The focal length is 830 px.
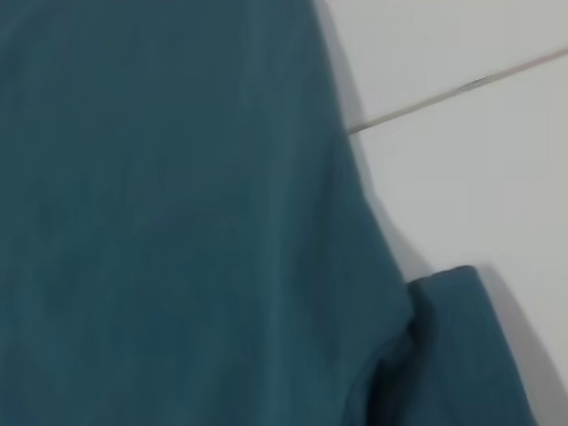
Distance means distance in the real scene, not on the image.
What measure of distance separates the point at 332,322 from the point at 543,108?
10.0cm

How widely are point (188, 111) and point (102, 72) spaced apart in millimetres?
53

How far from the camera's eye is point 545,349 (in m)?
0.223

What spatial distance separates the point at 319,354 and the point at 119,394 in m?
0.067

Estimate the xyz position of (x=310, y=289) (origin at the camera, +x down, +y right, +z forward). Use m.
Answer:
(0.023, 0.008, 0.246)

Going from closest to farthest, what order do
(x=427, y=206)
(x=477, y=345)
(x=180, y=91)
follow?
(x=477, y=345), (x=427, y=206), (x=180, y=91)

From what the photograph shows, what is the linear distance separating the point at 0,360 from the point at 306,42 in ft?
0.525

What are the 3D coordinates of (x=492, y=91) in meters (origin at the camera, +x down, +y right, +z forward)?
(-0.040, 0.068, 0.281)

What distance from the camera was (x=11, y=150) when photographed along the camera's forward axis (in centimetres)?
33.7

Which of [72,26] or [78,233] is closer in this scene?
[78,233]

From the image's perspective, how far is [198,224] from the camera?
284 millimetres

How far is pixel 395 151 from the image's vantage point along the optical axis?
0.913 ft

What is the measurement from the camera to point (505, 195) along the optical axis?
0.256 meters

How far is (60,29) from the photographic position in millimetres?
376

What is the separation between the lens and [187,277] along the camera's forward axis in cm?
27.2

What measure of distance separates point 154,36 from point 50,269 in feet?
0.376

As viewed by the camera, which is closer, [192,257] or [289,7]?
[192,257]

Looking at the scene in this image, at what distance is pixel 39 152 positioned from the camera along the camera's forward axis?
0.331 meters

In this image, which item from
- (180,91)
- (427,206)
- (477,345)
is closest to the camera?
(477,345)

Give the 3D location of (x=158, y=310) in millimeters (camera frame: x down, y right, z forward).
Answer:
(31, -41, 267)

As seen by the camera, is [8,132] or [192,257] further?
[8,132]

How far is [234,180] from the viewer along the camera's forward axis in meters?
0.290

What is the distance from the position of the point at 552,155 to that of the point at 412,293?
0.207 ft
